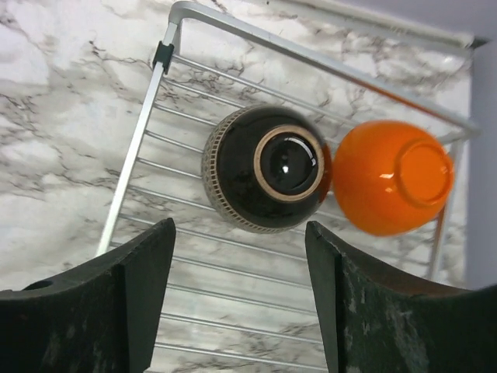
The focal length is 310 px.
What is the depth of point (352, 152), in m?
0.276
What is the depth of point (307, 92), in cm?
34.0
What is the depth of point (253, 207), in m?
0.221
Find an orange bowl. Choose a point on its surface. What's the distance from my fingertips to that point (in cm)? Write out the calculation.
Where the fingertips would meet: pixel (238, 228), depth ≈ 14.9 cm
Orange bowl: pixel (392, 169), depth ≈ 25.1 cm
Forward = object depth − fingertip depth = 25.1 − 14.9 = 10.2 cm
Right of the fingertips ≈ 12.3 cm
Down from the fingertips ≈ -3.6 cm
Total distance = √(forward² + right² + down²) = √(10.2² + 12.3² + (-3.6)²) = 16.4 cm
